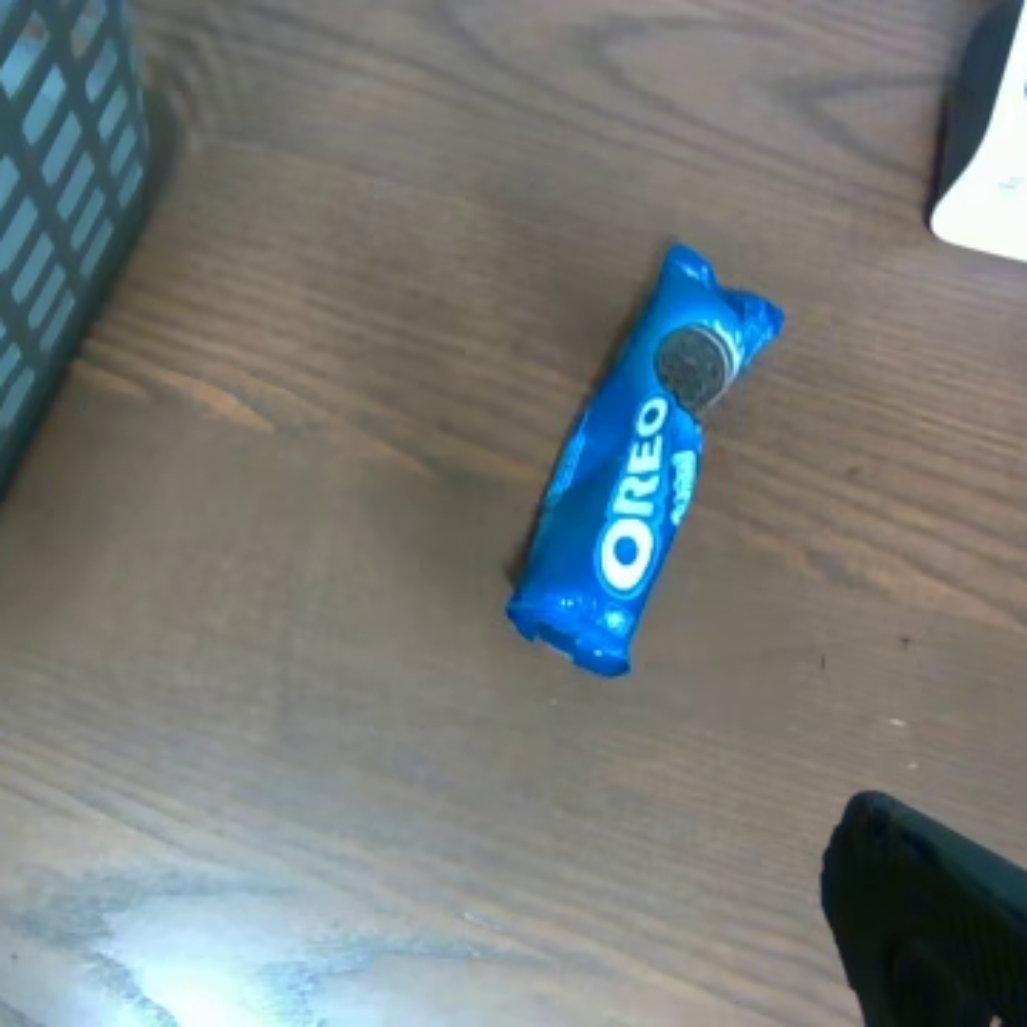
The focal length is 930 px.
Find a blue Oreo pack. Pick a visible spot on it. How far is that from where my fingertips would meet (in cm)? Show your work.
Where the fingertips would meet: at (371, 844), depth: about 9.5 cm
Blue Oreo pack: at (617, 497), depth: about 38.4 cm
Forward = object depth - fingertip depth = 38.4 - 9.5 = 28.9 cm
Right of the fingertips: about 9.9 cm
Down from the fingertips: about -4.1 cm
Distance = sqrt(forward^2 + right^2 + down^2) = sqrt(28.9^2 + 9.9^2 + (-4.1)^2) = 30.8 cm
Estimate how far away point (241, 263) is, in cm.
44.8
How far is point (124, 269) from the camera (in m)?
0.45
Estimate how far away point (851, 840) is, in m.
0.09
